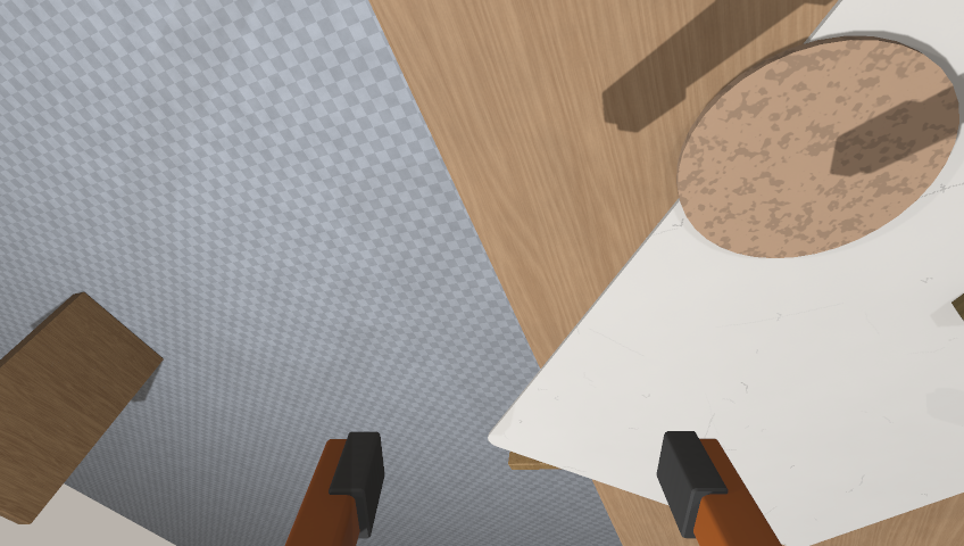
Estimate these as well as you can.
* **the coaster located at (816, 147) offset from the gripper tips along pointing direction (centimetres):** 7.3
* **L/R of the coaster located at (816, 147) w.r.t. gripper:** right
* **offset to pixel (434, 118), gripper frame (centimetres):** left 2.9, up 7.4, forward 10.1
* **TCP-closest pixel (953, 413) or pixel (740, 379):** pixel (740, 379)
